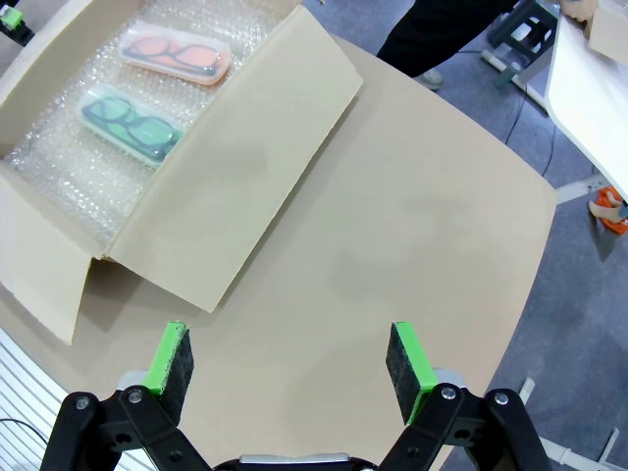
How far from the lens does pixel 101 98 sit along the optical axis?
1.248ft

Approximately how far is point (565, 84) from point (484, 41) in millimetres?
1415

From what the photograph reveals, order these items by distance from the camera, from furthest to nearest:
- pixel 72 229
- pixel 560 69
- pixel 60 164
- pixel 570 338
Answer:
pixel 570 338 → pixel 560 69 → pixel 60 164 → pixel 72 229

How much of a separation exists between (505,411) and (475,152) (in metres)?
0.440

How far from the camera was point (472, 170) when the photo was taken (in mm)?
452

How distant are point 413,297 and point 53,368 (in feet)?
1.517

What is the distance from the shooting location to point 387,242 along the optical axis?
41.8cm

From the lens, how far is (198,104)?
0.402 m

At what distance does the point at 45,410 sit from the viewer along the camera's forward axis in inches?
17.57

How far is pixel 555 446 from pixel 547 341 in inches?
21.73

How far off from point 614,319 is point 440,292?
73.94 inches

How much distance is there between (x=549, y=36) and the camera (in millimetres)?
1454

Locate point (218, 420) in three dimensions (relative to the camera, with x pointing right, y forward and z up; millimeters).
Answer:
(-110, 362, -205)

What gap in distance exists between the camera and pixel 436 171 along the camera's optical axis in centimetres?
44.3

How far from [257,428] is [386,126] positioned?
0.405m

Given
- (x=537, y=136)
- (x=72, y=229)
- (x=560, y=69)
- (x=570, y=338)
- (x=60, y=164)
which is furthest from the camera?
(x=537, y=136)

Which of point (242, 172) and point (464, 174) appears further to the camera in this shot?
point (464, 174)

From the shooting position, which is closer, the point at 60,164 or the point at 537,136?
the point at 60,164

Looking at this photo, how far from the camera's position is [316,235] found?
1.338ft

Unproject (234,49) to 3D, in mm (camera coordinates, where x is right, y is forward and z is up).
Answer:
(-103, 400, 245)

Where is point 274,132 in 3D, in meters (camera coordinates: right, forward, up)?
(-0.042, 0.358, 0.113)

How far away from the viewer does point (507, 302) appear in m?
0.430

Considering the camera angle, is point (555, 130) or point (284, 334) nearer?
point (284, 334)
